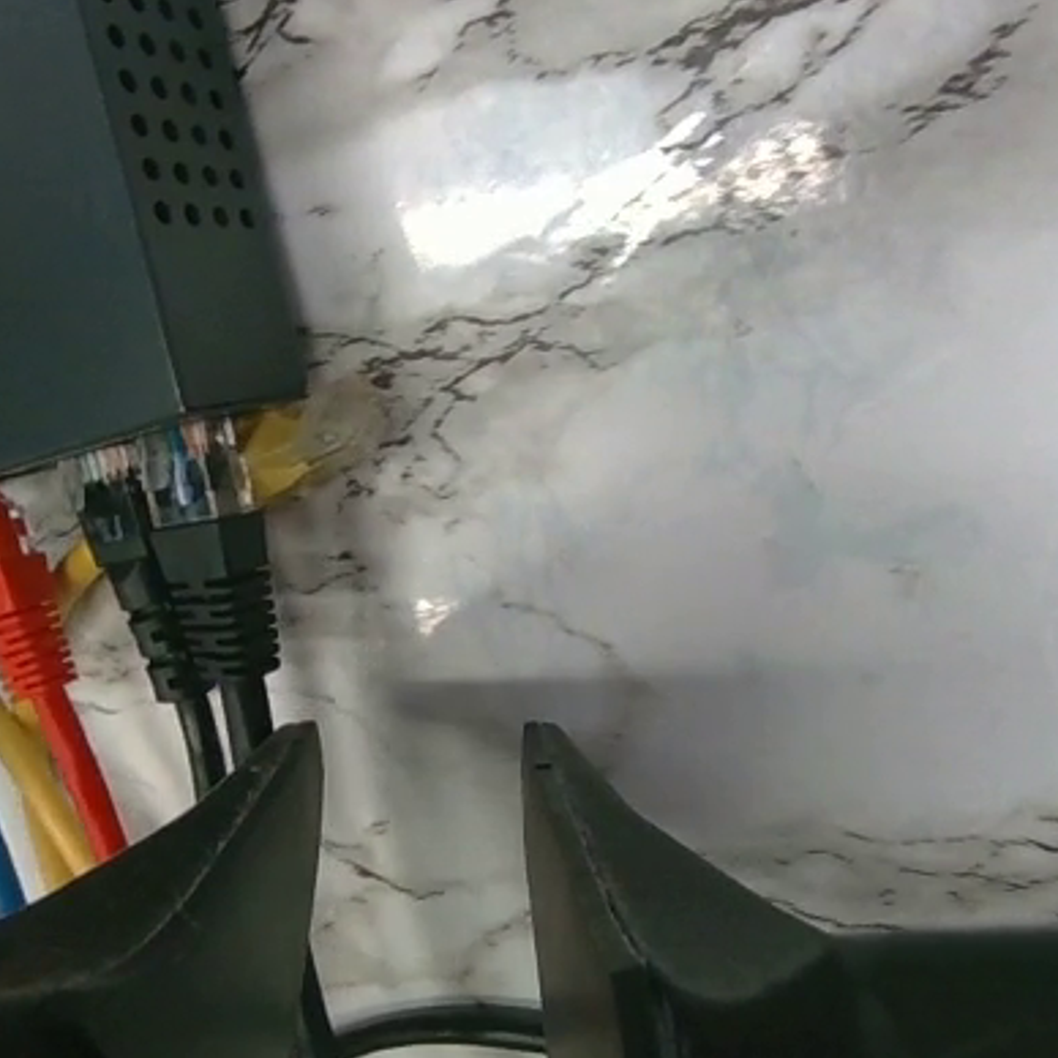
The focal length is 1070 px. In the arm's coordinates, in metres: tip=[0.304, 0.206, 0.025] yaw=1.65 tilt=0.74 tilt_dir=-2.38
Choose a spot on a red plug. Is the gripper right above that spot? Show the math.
Red plug: pixel (4, 590)
Where the gripper would land: (456, 725)
Offset right in the picture ≈ -0.066 m
Offset up in the picture ≈ 0.017 m
Picture right, in the arm's axes = (cos(yaw), sin(yaw)) = (cos(1.65), sin(1.65)) = (-0.079, 0.997)
Picture up, in the arm's axes = (-sin(yaw), cos(yaw)) = (-0.997, -0.079)
Move = offset right × picture right + offset up × picture up = -0.066 × (-0.079, 0.997) + 0.017 × (-0.997, -0.079) = (-0.012, -0.067) m
New position = tip + move = (0.304, 0.206) + (-0.012, -0.067) = (0.292, 0.139) m
Length of the move = √((-0.012)² + (-0.067)²) = 0.068 m
Lined up (within 0.02 m)? 0.068 ≥ 0.02, so no
